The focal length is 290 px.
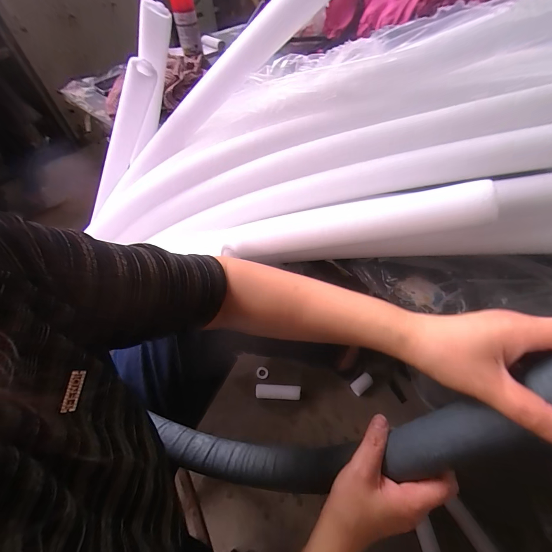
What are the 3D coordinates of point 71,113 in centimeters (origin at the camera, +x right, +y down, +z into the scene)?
(-140.2, -111.7, 196.3)

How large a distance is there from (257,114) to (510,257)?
40.9 centimetres

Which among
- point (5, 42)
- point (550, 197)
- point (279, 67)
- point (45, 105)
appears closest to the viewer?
point (550, 197)

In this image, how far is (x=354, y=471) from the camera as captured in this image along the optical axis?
270mm

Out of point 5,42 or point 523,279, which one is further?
point 5,42

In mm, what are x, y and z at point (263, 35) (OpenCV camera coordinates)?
(-16, -288, 342)

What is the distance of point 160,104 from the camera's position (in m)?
0.761

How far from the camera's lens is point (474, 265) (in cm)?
38.6

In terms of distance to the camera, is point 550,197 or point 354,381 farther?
point 354,381

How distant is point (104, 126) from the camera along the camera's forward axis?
0.821 m

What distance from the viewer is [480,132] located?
31.3 centimetres

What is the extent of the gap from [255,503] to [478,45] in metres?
1.068

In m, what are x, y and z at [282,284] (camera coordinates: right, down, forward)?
(0.006, 0.009, 0.290)

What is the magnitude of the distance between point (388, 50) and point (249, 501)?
1055 mm

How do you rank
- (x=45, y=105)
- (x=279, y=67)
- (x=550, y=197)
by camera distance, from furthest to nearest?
(x=45, y=105), (x=279, y=67), (x=550, y=197)

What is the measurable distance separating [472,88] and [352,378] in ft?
2.899

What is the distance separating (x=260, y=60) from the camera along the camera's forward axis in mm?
391

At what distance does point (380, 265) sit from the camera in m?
0.420

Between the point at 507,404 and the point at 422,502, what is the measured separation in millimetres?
125

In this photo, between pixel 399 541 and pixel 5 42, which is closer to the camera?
pixel 399 541

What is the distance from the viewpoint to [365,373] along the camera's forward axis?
99.0cm

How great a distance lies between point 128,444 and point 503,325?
0.998 feet

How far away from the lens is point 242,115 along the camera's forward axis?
0.445 meters
